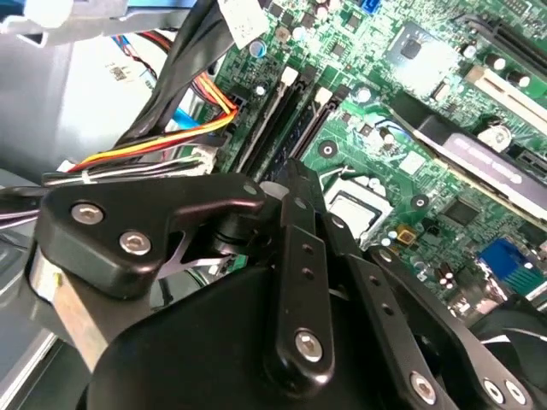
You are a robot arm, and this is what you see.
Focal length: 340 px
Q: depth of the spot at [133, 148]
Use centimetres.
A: 16.2
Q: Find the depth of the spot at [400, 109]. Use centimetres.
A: 15.6
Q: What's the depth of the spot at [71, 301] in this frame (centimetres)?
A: 7.0
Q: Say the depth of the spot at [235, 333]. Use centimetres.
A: 6.8
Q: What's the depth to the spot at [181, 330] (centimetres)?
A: 6.4
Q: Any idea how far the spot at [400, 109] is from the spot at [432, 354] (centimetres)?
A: 10.6
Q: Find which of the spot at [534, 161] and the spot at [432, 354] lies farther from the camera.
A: spot at [534, 161]
